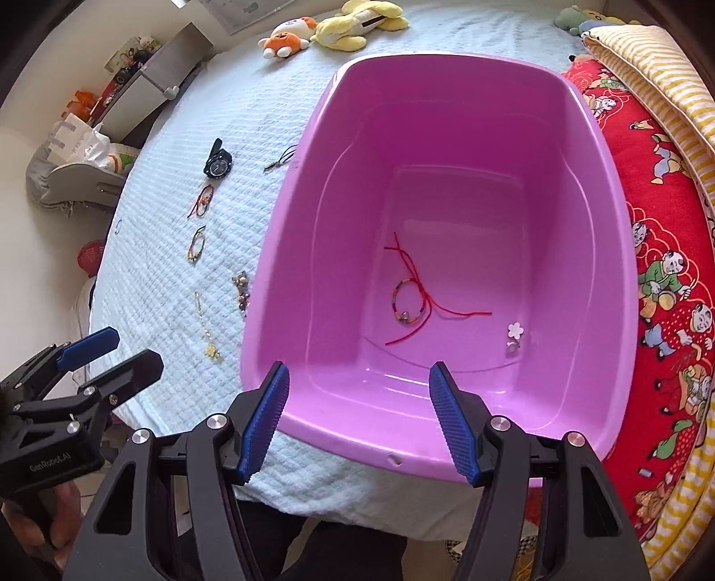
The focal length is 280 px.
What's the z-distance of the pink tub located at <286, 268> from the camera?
Approximately 7.6 in.

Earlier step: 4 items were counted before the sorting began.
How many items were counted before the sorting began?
4 items were counted before the sorting began.

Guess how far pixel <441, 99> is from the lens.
Approximately 9.3 in.

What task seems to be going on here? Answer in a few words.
Sorting small jewelry items

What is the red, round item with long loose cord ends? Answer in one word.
Bracelet

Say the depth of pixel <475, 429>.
Approximately 3.0 in.

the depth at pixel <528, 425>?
Approximately 7.0 in.

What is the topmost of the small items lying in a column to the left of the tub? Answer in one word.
Watch

